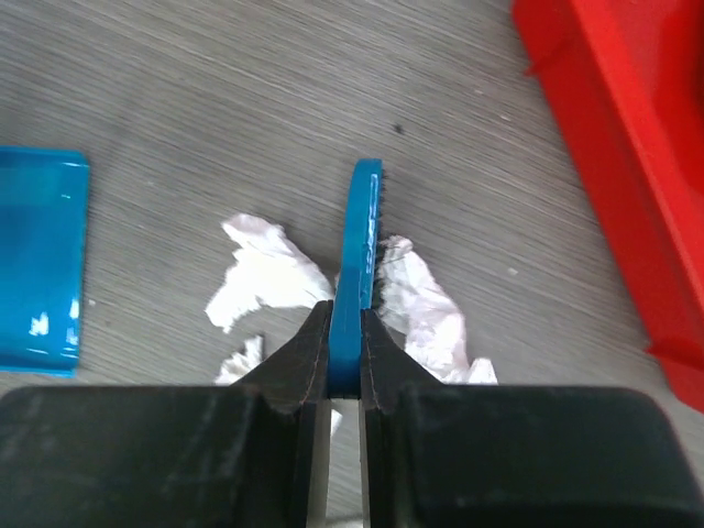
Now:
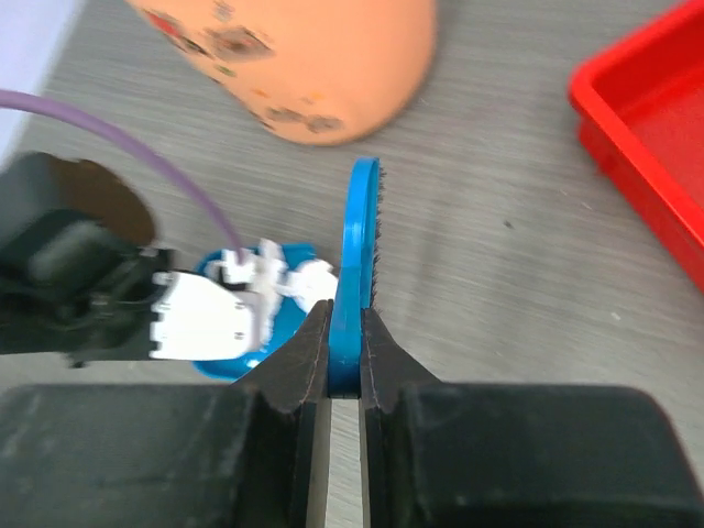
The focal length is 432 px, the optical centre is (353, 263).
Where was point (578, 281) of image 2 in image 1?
[475, 219]
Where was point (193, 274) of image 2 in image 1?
out of view
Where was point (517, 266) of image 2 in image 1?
[401, 191]
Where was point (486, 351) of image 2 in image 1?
hidden
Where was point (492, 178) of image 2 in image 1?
[384, 52]
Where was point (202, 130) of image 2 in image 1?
out of view
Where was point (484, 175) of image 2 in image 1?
[373, 44]
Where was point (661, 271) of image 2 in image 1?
[572, 217]
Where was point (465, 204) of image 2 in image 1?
[341, 86]
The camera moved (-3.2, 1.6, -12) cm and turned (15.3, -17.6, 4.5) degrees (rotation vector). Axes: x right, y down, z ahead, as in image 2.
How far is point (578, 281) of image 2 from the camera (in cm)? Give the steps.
Same point in image 1: (475, 219)
Lens distortion: small
With the camera's turn undone = (475, 219) rotated by (-15.3, 17.6, -4.5) degrees = (640, 321)
Parallax in x = 640 - 578 = 62 px
Pixels from centre = 640 - 353 = 287 px
Depth = (focal length * move right - pixels from centre * move ahead) / parallax = (432 * (-3.2) - 287 * (-12)) / 62 = (-1382.4 - (-3444)) / 62 = 2061.6 / 62 = 33.3 cm
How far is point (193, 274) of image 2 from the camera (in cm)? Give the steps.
Same point in image 1: out of view, so can't triangulate
Depth ≈ 29.6 cm
